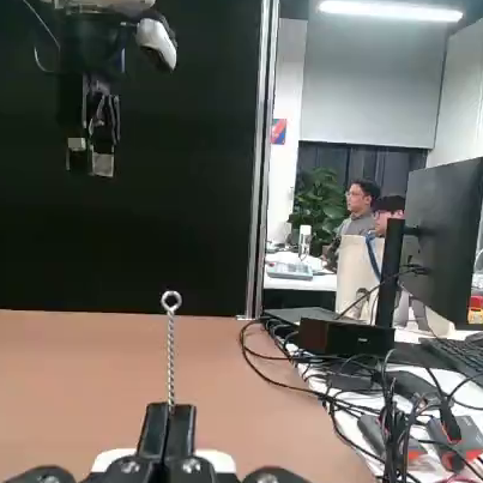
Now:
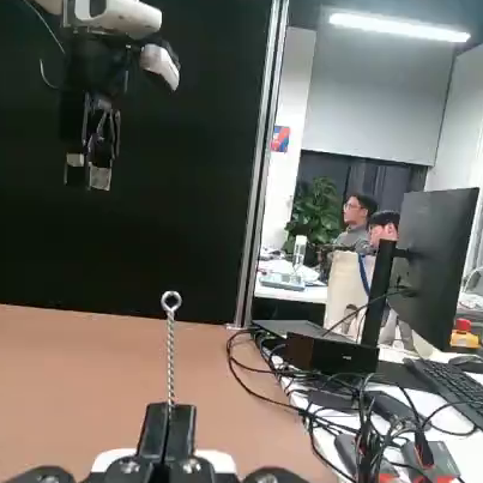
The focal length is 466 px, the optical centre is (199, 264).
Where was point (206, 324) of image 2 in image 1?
[216, 316]
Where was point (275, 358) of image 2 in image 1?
[289, 346]
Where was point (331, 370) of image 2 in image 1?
[348, 353]
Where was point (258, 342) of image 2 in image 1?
[270, 331]
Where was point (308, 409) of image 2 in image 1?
[327, 393]
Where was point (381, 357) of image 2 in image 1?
[397, 339]
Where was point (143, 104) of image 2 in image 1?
[139, 99]
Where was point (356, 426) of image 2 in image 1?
[378, 406]
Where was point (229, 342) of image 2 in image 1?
[241, 332]
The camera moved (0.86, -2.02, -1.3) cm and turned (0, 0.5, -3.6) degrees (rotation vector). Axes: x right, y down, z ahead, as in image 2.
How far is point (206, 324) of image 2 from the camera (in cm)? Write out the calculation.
Match in image 1: (216, 316)
Lens distortion: small
Without the rotation = (216, 316) rotated by (0, -0.5, 3.6) degrees = (209, 317)
Disparity in y = 317 − 324 = -7 px, too small to triangulate
Depth by eye ≈ 138.6 cm
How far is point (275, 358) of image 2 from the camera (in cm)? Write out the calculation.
Match in image 1: (289, 346)
Lens distortion: small
Without the rotation = (289, 346) rotated by (0, -0.5, 3.6) degrees = (279, 351)
Disparity in y = 351 − 358 = -7 px, too small to triangulate
Depth by eye ≈ 113.9 cm
